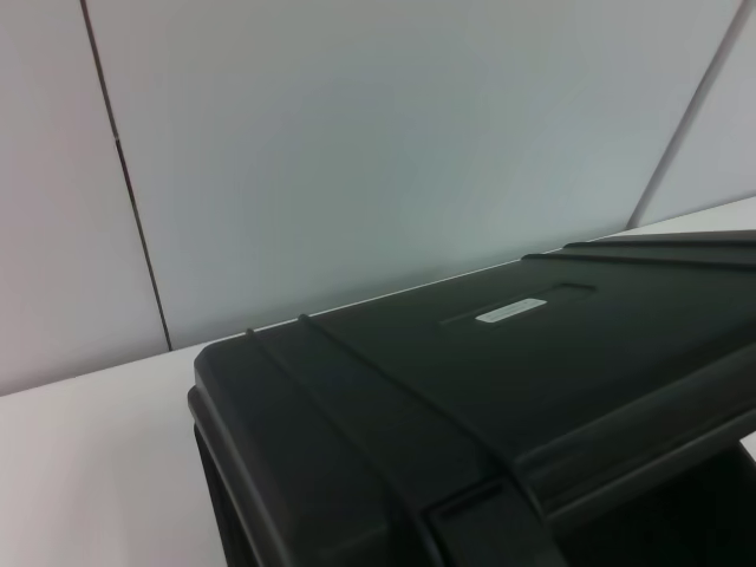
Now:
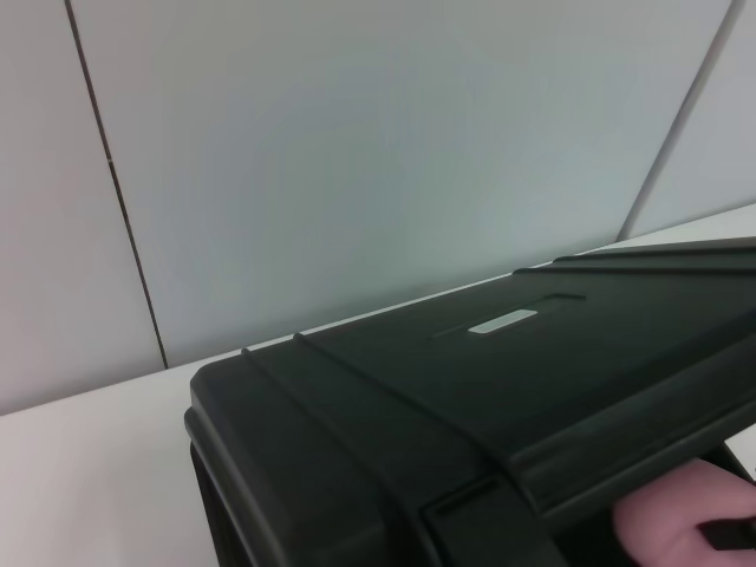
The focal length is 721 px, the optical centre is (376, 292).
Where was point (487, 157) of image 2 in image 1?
[498, 141]
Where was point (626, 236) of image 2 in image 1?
[637, 224]
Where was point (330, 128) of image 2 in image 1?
[340, 108]
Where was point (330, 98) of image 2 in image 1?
[341, 77]
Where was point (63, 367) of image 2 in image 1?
[66, 347]
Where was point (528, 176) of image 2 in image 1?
[539, 162]
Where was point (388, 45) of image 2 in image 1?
[401, 24]
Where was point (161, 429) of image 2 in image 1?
[164, 411]
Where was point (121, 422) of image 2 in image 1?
[124, 403]
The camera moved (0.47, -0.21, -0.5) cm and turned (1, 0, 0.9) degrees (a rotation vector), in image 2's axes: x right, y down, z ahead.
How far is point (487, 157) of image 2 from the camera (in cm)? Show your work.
In image 1: (498, 141)
Lens distortion: small
With the camera's turn undone = (498, 141) rotated by (-1, 0, -0.9) degrees = (495, 152)
Parallax in x = 495 - 487 = 8 px, too small to triangulate
Depth ≈ 47.3 cm
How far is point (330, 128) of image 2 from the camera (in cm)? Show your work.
In image 1: (340, 108)
Lens distortion: small
With the camera's turn undone = (340, 108) rotated by (-1, 0, -0.9) degrees = (337, 122)
Parallax in x = 337 - 330 = 7 px, too small to triangulate
Depth ≈ 40.1 cm
